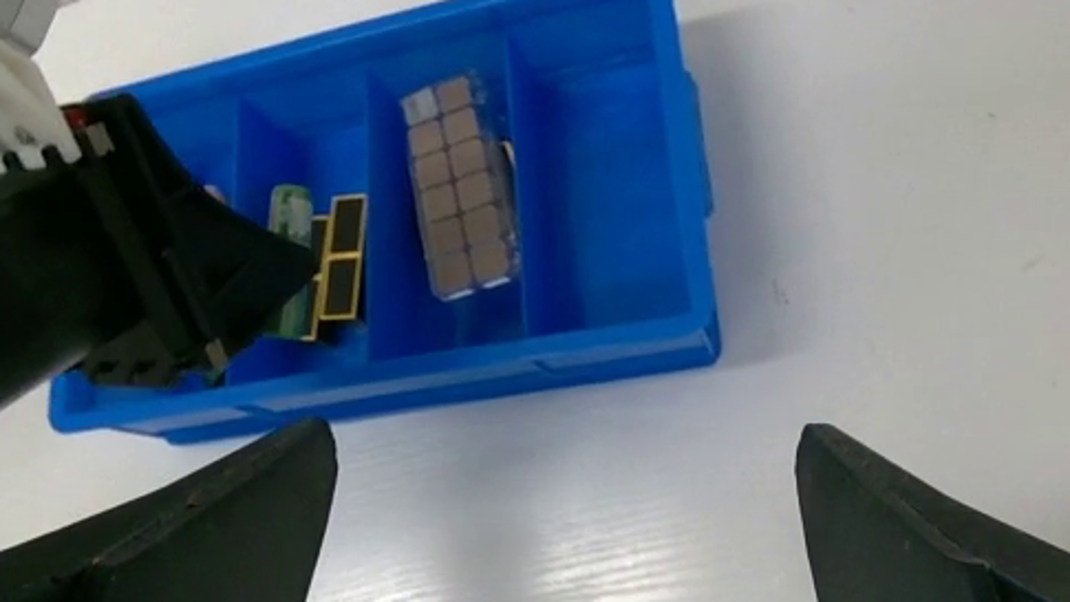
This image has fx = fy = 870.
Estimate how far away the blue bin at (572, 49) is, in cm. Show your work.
Real size ≈ 20.4 cm
Edges: (340, 29), (396, 409)
Size in pixels = sqrt((396 - 340)^2 + (409 - 29)^2) = 384 px
Distance = focal length * real size / size in pixels = 870 * 20.4 / 384 = 46.2 cm
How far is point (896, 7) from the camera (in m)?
0.47
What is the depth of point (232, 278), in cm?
33.3
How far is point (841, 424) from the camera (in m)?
0.42
